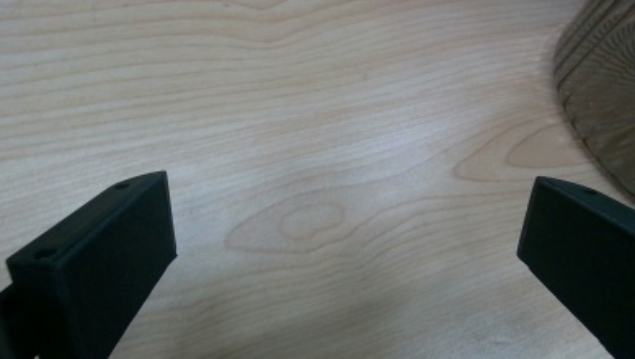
At what distance from the camera does the spot at pixel x=191, y=69 appear (cm)?
Close to 16.0 cm.
Between the spot at pixel x=515, y=70 and the spot at pixel x=221, y=59, how far is it (cm)?
I'd say 15.5 cm.
What's the z-distance of the spot at pixel x=221, y=59 from the camera (cm)?
Roughly 16.5 cm.
How far away from the viewer does the spot at pixel x=570, y=353 sit (cm)?
12.4 cm.
Quick one: depth of the spot at pixel x=515, y=70 (cm)?
The spot at pixel x=515, y=70 sits about 19.2 cm away.
Tell me the distance from the camera to the spot at pixel x=417, y=191. Report lengths in cm.
Roughly 14.6 cm.
Identify the one closer to the camera: the spot at pixel x=134, y=310 or the spot at pixel x=485, y=198.
The spot at pixel x=134, y=310 is closer.
Give the 3D distance separating the spot at pixel x=134, y=310 and the spot at pixel x=570, y=353. Report lengths in cm.
About 14.0 cm, straight-line.
